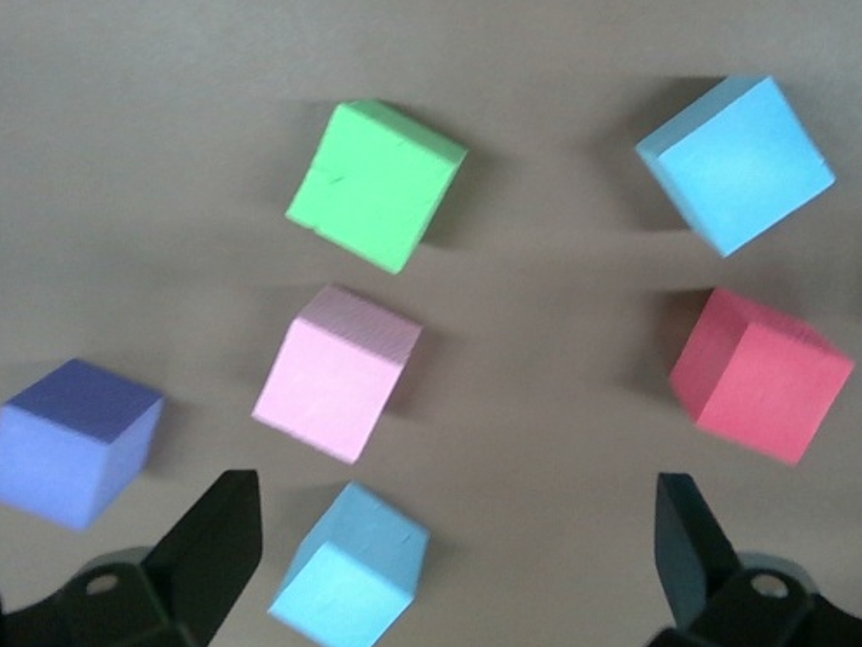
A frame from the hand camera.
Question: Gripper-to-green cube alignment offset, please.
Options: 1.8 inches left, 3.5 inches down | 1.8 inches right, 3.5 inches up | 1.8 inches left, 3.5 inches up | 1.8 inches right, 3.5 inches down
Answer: 1.8 inches left, 3.5 inches up

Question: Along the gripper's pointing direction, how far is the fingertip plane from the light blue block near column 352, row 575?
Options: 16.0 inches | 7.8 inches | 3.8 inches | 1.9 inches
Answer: 7.8 inches

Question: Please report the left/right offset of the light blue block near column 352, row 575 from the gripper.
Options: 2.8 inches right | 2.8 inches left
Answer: 2.8 inches left

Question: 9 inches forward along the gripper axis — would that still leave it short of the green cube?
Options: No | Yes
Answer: No

